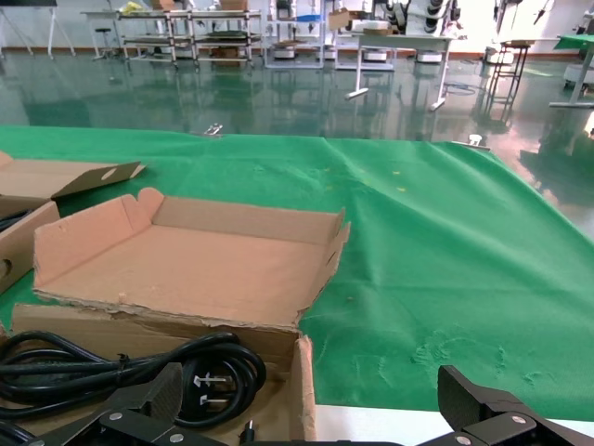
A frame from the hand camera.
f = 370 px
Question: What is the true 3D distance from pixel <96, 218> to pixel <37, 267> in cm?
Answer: 7.9

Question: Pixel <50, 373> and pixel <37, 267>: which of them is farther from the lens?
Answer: pixel <37, 267>

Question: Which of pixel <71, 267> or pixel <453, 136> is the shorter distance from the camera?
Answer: pixel <71, 267>

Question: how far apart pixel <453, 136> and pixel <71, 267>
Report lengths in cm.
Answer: 273.1

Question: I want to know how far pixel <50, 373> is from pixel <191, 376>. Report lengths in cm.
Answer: 10.0

